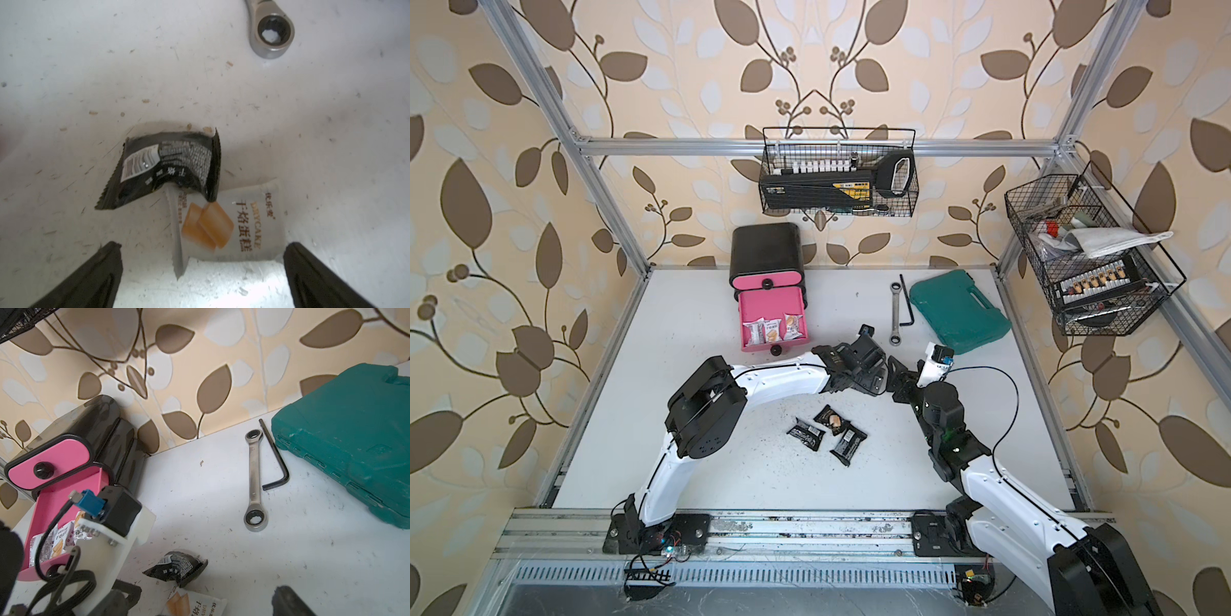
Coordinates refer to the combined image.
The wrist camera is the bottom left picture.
<question>Tell me whether the white cookie at pixel (199, 610) is above or below the gripper axis in the wrist view, and how far.
a. up 15.1 centimeters b. down 15.1 centimeters</question>
<answer>b</answer>
<question>What lateral offset separates the white cookie at pixel (199, 610) from the gripper's fingertips (centimeters)?</question>
<answer>right 0.3 centimeters</answer>
<question>Compute the distance along the gripper's forward axis from the finger tips to the white cookie at pixel (199, 610).
a. 2.5 centimeters b. 1.3 centimeters c. 9.9 centimeters d. 5.0 centimeters</question>
<answer>c</answer>
